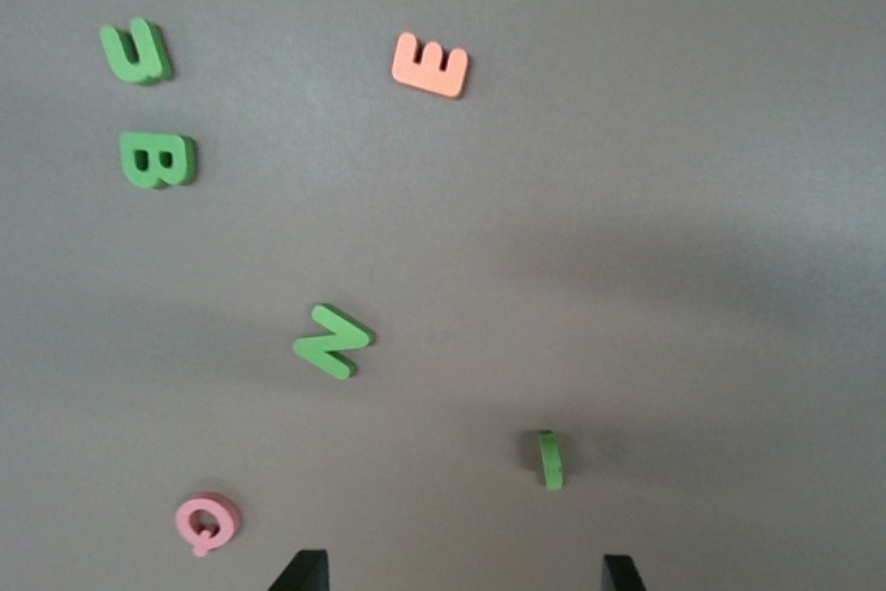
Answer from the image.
Is the width of the small green letter at (x=157, y=160) above 4.2cm? -> no
Determine the length of the small green letter at (x=157, y=160). -> approx. 3.4cm
